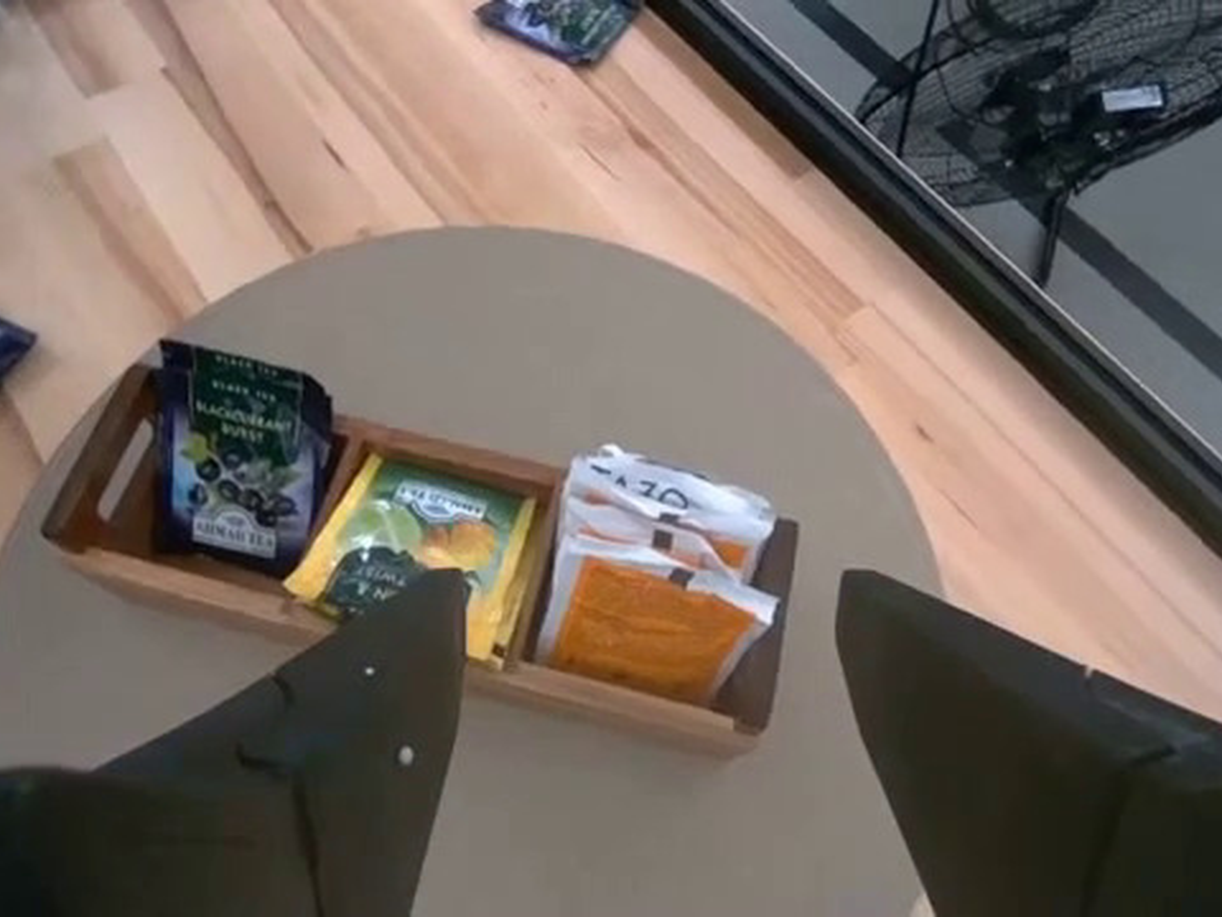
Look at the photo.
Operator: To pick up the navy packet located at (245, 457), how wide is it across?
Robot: Probably around 63 mm.
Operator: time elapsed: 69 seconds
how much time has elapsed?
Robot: 69 seconds have elapsed.
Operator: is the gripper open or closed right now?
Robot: the gripper is open, with a wide gap between its fingers.
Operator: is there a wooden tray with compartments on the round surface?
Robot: yes, there's a wooden tray with compartments sitting on it.
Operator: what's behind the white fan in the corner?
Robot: the fan is actually black, and there's a grey floor with dark stripes behind it.
